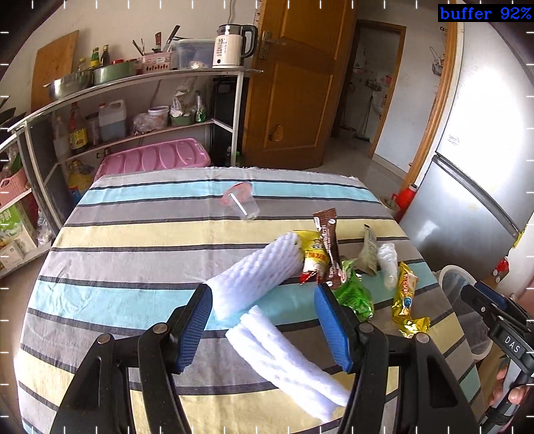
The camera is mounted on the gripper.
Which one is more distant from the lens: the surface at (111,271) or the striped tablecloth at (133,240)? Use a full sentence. From the camera's viewpoint, the farther of the surface at (111,271) and the striped tablecloth at (133,240) is the striped tablecloth at (133,240).
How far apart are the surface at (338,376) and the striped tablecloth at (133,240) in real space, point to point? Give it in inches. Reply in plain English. Straight-line distance, the surface at (338,376) to the striped tablecloth at (133,240): 10.7 inches.
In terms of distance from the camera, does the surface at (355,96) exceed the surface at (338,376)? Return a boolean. true
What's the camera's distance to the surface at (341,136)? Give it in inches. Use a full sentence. From the look of it, the surface at (341,136) is 109.0 inches from the camera.
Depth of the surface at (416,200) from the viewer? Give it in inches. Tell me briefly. The surface at (416,200) is at a depth of 25.7 inches.
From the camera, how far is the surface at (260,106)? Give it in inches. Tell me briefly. The surface at (260,106) is at a depth of 40.2 inches.
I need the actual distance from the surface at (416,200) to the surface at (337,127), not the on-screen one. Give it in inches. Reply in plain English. Straight-line distance, the surface at (416,200) to the surface at (337,127): 98.3 inches.
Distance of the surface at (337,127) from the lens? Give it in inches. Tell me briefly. The surface at (337,127) is at a depth of 103.7 inches.
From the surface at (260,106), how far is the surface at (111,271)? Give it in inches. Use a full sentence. The surface at (111,271) lies at a distance from the surface at (260,106) of about 45.4 inches.
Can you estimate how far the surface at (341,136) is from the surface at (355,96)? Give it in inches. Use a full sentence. The distance from the surface at (355,96) to the surface at (341,136) is 31.9 inches.
